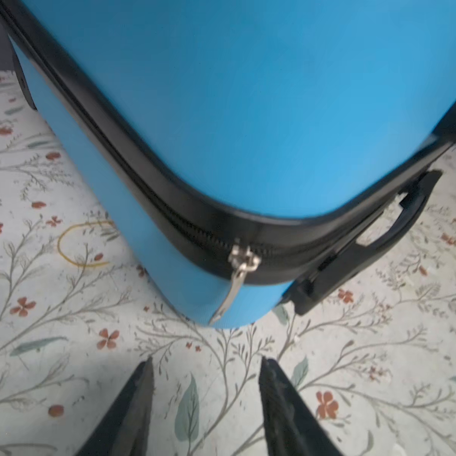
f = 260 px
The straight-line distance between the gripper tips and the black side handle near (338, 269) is 9 centimetres.
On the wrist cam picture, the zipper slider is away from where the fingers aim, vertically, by 4 centimetres up.
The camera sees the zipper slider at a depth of 9 centimetres.
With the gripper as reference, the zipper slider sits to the right.
